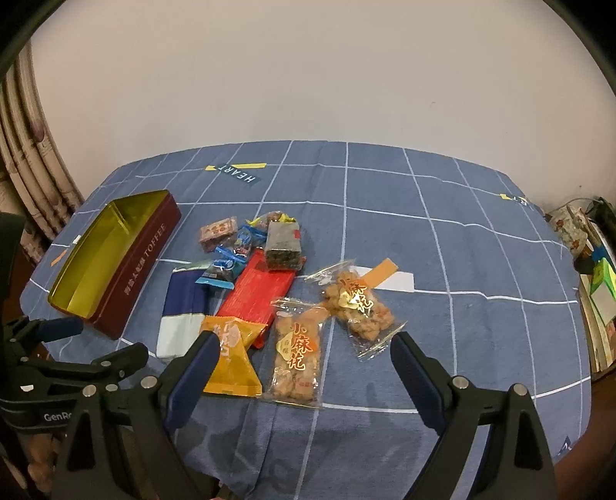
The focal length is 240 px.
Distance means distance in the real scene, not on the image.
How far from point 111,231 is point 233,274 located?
32.8cm

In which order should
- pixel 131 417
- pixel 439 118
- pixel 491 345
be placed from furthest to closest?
pixel 439 118 → pixel 491 345 → pixel 131 417

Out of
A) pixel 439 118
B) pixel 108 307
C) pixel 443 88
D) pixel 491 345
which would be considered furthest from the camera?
pixel 439 118

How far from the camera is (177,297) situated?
0.23 m

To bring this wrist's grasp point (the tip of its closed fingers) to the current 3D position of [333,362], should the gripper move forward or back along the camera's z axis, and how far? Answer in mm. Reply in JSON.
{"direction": "forward", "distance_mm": 68}

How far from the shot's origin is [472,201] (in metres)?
0.33

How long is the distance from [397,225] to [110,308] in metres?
0.38

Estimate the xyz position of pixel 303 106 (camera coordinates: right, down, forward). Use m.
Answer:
(-0.001, -0.347, 0.431)

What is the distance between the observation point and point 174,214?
13.12 inches

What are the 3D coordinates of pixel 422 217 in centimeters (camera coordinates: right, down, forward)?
(17.2, -6.9, 30.6)

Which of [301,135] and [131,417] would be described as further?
[301,135]

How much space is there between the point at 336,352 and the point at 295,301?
64 mm

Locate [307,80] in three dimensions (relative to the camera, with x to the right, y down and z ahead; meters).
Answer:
(0.007, -0.386, 0.382)

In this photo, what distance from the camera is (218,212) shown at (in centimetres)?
34.7

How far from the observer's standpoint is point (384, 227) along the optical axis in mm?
299

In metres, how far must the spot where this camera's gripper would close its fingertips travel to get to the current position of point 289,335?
0.07

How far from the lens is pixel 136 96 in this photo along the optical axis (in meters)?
0.41

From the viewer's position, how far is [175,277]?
250 millimetres

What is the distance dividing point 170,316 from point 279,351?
0.13 m

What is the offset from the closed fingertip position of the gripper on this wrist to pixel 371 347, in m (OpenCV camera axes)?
(0.060, 0.037, 0.068)

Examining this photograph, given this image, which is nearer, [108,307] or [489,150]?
[108,307]

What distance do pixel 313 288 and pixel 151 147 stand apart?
0.69m

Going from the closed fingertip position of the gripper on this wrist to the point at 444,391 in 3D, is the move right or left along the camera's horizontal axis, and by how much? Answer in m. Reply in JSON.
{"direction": "right", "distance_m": 0.047}

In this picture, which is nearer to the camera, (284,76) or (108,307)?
(108,307)

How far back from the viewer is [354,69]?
0.34 m

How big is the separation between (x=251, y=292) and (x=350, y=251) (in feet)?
0.41

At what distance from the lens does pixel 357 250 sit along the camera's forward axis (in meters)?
0.28
